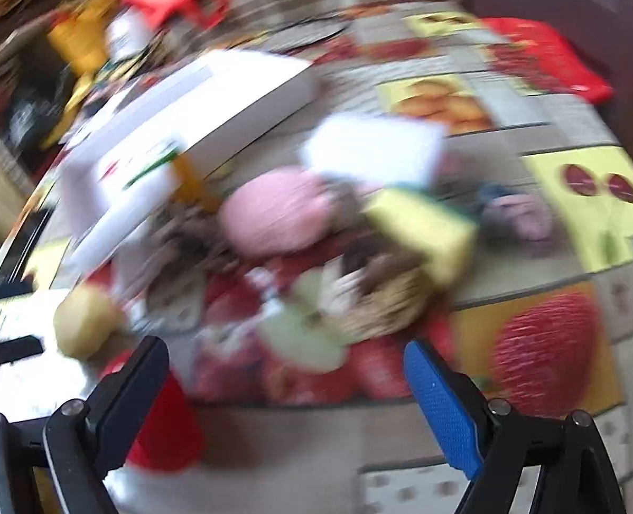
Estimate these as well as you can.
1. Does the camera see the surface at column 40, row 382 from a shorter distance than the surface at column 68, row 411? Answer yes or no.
no
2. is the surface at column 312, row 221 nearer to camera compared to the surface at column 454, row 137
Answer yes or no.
yes
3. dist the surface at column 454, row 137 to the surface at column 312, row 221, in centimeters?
roughly 16.3 centimetres
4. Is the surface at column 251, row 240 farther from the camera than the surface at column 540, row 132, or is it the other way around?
the surface at column 540, row 132
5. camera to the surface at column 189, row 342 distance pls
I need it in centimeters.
roughly 20.1 centimetres
